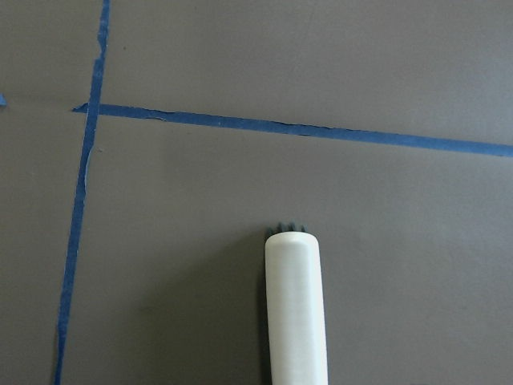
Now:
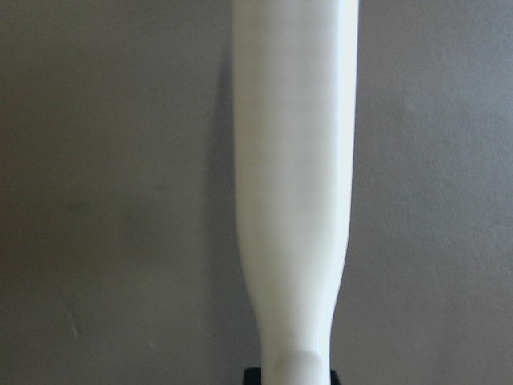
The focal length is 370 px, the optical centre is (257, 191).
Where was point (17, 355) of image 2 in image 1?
out of view
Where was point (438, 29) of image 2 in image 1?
[381, 184]
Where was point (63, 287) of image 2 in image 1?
[136, 363]
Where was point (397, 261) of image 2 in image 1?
[361, 344]
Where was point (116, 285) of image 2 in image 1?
[170, 362]
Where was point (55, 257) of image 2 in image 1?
[131, 343]
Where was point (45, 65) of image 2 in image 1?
[125, 219]
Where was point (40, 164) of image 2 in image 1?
[122, 282]
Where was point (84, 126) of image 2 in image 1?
[150, 257]
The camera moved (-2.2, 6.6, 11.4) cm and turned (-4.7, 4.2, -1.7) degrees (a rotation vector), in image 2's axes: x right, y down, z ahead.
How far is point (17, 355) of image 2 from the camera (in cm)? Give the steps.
In image 1: out of view, so can't triangulate
Depth by eye ≈ 21.3 cm
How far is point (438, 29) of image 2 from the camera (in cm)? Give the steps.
In image 1: (381, 184)
Lens distortion: small
With the camera's turn undone = (381, 184) rotated by (4.7, -4.2, 1.7) degrees = (353, 157)
Shift in y = 157 - 29 = 128 px
Pixels from centre = 157 - 191 = -34 px
Depth = (focal length · move down - pixels from centre · move ahead) / shift = (370 · 6.6 - (-34) · 11.4) / 128 = (2442 - (-387.6)) / 128 = 2829.6 / 128 = 22.1 cm
